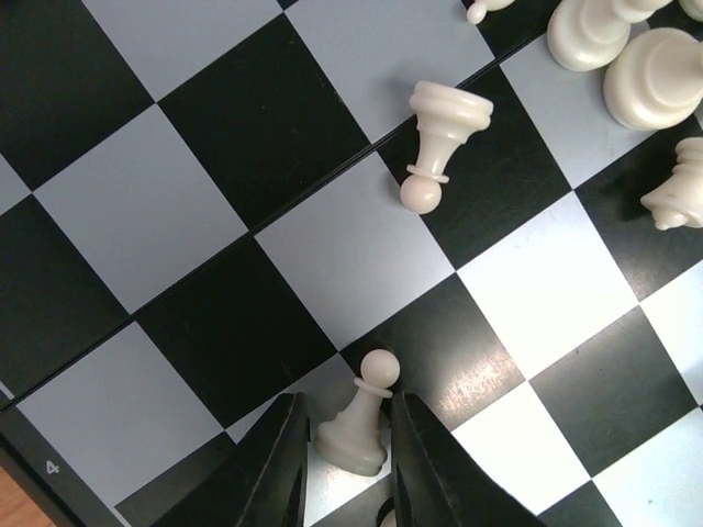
Query: Report the depth value at the spot at (304, 199).
Result: The spot at (304, 199) sits about 9.1cm away.
Query: I need the depth offset of the spot at (399, 199) relative to the spot at (435, 469), please.
Result: Estimated 3.1cm.
Query: depth of the spot at (171, 108)
Result: 8.7cm or so.
Query: Give me the range from the camera to the spot at (459, 145).
Result: Estimated at 9.1cm.
Query: So how far away from us is the spot at (398, 176) in this picture?
Result: Maybe 9.1cm.
Query: Give the depth of the spot at (89, 213) relative to the camera.
Result: It's 8.8cm away.
Query: Distance from the spot at (89, 213) to the spot at (304, 199)?
Result: 4.5cm or so.
